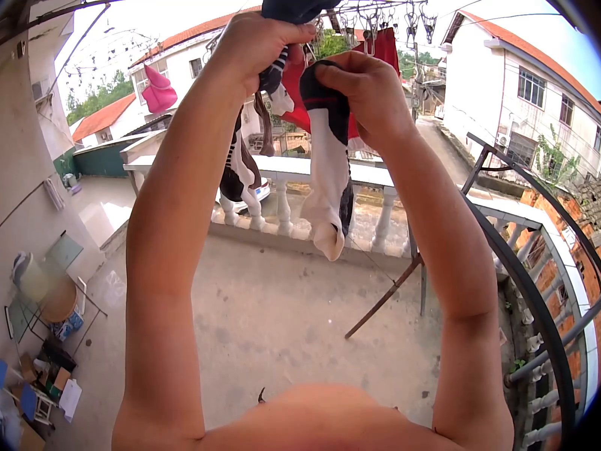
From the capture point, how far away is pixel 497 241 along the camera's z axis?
1.041 feet

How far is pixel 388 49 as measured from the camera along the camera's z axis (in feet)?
1.097

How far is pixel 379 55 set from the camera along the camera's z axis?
1.089 feet

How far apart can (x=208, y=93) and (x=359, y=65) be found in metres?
0.149

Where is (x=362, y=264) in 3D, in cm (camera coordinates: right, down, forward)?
(49.9, 31.4, 180.1)

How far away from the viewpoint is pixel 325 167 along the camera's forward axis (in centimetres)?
24.5

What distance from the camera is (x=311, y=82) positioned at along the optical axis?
0.206 metres

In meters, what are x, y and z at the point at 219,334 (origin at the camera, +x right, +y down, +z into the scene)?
(-0.550, 0.759, 1.405)

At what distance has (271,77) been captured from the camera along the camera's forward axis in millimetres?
182

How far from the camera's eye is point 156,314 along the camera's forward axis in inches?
6.86

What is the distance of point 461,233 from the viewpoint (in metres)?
0.189

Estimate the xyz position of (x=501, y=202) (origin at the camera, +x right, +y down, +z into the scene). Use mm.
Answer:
(1506, -170, 1226)

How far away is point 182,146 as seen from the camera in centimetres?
15.6
